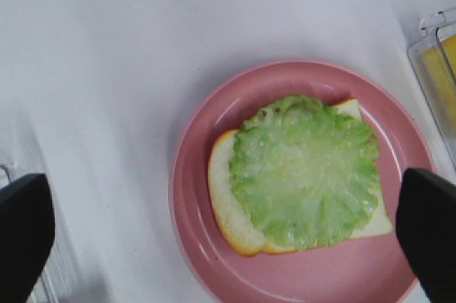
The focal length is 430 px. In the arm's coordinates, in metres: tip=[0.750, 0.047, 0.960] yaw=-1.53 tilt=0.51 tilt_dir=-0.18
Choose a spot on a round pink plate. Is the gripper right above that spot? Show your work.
Round pink plate: at (361, 277)
Going straight down, the gripper lands at: (185, 165)
Error right in the picture ≈ 0.142 m
Error up in the picture ≈ -0.086 m
Picture right, in the arm's axes = (cos(yaw), sin(yaw)) = (cos(-1.53), sin(-1.53)) = (0.041, -0.999)
Picture up, in the arm's axes = (-sin(yaw), cos(yaw)) = (0.999, 0.041)
Move = error right × picture right + error up × picture up = 0.142 × (0.041, -0.999) + (-0.086) × (0.999, 0.041) = (-0.080, -0.145) m
New position = tip + move = (0.750, 0.047) + (-0.080, -0.145) = (0.670, -0.098) m
Distance to move = √((-0.080)² + (-0.145)²) = 0.166 m
Lined up (within 0.02 m)? 0.166 ≥ 0.02, so no
